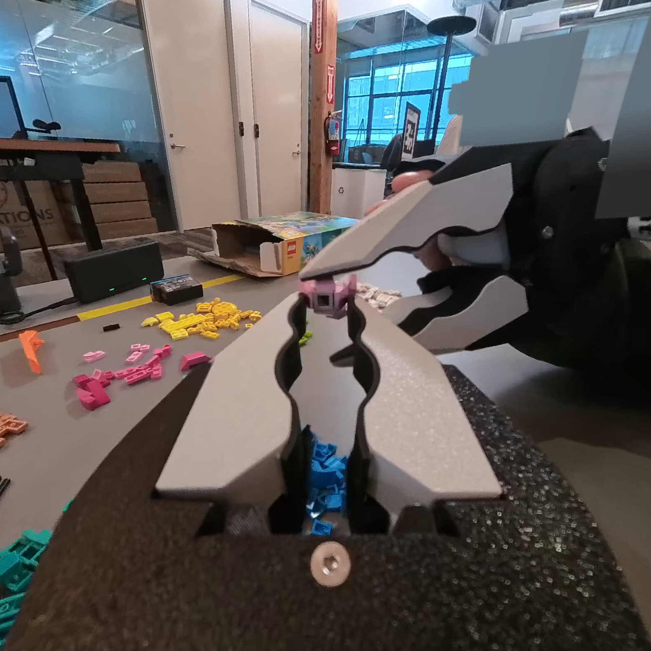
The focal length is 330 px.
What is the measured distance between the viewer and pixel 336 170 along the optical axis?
15.185ft

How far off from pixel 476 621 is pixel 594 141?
19.3cm

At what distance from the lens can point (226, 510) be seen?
2.42 inches

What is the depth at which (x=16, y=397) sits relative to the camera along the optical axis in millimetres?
267

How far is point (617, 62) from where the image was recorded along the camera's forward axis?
437.4 centimetres

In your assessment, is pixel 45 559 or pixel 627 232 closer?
pixel 45 559

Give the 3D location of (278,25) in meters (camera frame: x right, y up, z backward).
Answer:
(-0.579, 3.666, -4.191)

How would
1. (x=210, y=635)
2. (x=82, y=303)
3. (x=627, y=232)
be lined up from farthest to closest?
(x=82, y=303), (x=627, y=232), (x=210, y=635)

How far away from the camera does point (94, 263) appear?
0.427 metres

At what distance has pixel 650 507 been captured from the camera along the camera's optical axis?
199mm

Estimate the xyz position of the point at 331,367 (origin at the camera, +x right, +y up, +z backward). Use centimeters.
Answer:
(0.5, -4.2, -32.2)

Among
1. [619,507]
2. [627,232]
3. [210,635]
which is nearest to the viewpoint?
[210,635]

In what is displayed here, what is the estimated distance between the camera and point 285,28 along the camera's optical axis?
13.986 ft

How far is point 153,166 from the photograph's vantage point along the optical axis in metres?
3.641

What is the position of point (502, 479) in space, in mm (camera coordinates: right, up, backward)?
(35, -30, -65)

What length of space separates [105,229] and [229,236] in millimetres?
3539

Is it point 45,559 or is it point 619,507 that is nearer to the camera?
point 45,559

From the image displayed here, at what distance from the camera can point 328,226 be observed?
0.645 m

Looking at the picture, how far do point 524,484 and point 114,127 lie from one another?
4.278 metres

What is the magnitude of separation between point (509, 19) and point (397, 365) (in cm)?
700.9

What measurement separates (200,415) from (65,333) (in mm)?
380
